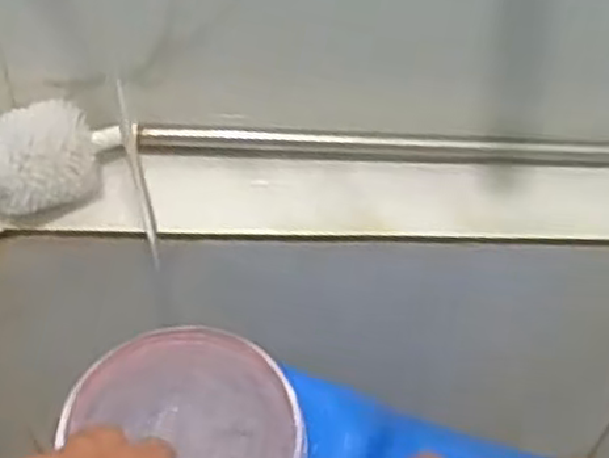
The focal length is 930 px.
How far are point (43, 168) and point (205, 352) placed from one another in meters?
0.22

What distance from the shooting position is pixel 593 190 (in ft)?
2.34

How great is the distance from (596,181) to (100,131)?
382 mm

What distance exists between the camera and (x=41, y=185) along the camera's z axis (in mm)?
627

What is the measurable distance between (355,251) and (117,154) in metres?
0.20

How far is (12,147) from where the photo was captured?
2.020ft

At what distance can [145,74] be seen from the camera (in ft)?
2.18

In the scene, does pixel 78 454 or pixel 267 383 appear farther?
pixel 267 383

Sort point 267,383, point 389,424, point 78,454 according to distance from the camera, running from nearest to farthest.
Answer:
point 78,454 → point 267,383 → point 389,424

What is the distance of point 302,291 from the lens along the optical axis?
2.234ft

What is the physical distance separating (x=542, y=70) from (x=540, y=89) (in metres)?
0.02

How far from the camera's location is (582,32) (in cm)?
64.1

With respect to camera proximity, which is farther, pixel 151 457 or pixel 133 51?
pixel 133 51

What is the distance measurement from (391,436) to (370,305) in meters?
0.18

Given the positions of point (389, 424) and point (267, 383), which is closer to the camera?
point (267, 383)

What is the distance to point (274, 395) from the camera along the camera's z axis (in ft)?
1.51

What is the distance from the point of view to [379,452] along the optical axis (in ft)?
1.64

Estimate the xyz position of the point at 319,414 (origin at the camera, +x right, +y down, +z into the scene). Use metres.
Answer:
(0.008, 0.100, 0.500)

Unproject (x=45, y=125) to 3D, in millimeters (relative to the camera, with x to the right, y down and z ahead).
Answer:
(-175, -70, 629)

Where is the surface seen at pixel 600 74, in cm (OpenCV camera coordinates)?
(21.2, -11.1, 66.2)

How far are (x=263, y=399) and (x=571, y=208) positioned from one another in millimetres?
350

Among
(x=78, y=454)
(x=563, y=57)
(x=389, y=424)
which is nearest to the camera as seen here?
(x=78, y=454)

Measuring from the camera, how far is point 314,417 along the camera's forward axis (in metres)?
0.50
